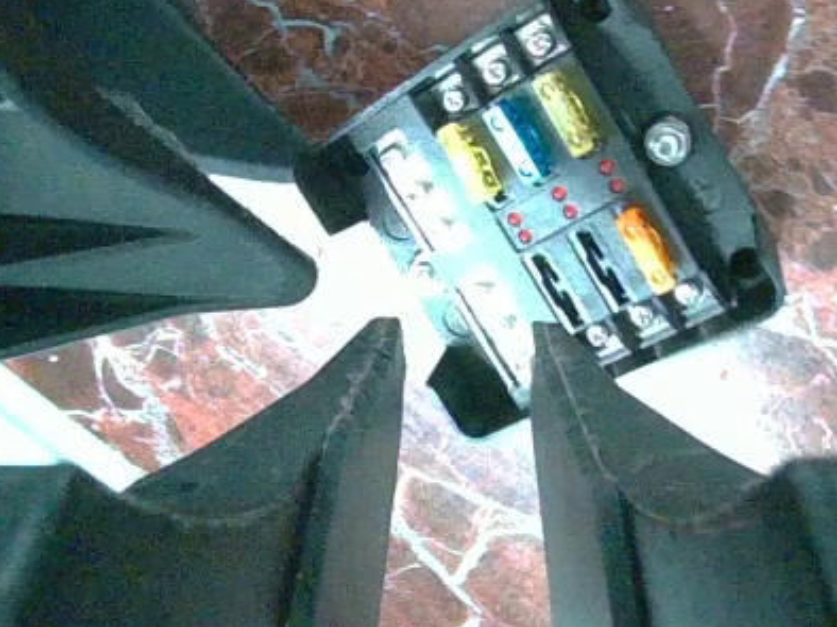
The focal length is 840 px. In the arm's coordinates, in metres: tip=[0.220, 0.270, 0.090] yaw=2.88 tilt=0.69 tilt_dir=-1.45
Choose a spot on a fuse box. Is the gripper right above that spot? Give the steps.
Fuse box: at (542, 175)
Where the gripper would land: (513, 257)
Offset right in the image ≈ 0.007 m
Offset up in the image ≈ 0.020 m
Image right, in the arm's axes = (cos(yaw), sin(yaw)) = (cos(2.88), sin(2.88)) = (-0.966, 0.259)
Image up, in the arm's axes = (-sin(yaw), cos(yaw)) = (-0.259, -0.966)
Move = offset right * image right + offset up * image up = 0.007 * (-0.966, 0.259) + 0.020 * (-0.259, -0.966) = (-0.012, -0.018) m
Goal = tip + move = (0.220, 0.270) + (-0.012, -0.018) = (0.208, 0.252) m
Distance to move = sqrt((-0.012)^2 + (-0.018)^2) = 0.022 m
Lined up (within 0.02 m)? 0.022 >= 0.02, so no
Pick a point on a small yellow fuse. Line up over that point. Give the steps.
Small yellow fuse: at (472, 162)
Where the gripper would land: (513, 257)
Offset right in the image ≈ -0.008 m
Offset up in the image ≈ 0.024 m
Image right, in the arm's axes = (cos(yaw), sin(yaw)) = (cos(2.88), sin(2.88)) = (-0.966, 0.259)
Image up, in the arm's axes = (-sin(yaw), cos(yaw)) = (-0.259, -0.966)
Move = offset right * image right + offset up * image up = -0.008 * (-0.966, 0.259) + 0.024 * (-0.259, -0.966) = (0.002, -0.025) m
Goal = tip + move = (0.220, 0.270) + (0.002, -0.025) = (0.222, 0.245) m
Distance to move = sqrt(0.002^2 + (-0.025)^2) = 0.025 m
Already lined up (within 0.02 m)? 0.025 >= 0.02, so no
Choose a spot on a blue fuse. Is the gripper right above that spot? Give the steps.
Blue fuse: at (515, 122)
Where the gripper would land: (513, 257)
Offset right in the image ≈ 0.002 m
Offset up in the image ≈ 0.033 m
Image right, in the arm's axes = (cos(yaw), sin(yaw)) = (cos(2.88), sin(2.88)) = (-0.966, 0.259)
Image up, in the arm's axes = (-sin(yaw), cos(yaw)) = (-0.259, -0.966)
Move = offset right * image right + offset up * image up = 0.002 * (-0.966, 0.259) + 0.033 * (-0.259, -0.966) = (-0.010, -0.031) m
Goal = tip + move = (0.220, 0.270) + (-0.010, -0.031) = (0.210, 0.239) m
Distance to move = sqrt((-0.010)^2 + (-0.031)^2) = 0.033 m
Lined up (within 0.02 m)? 0.033 >= 0.02, so no
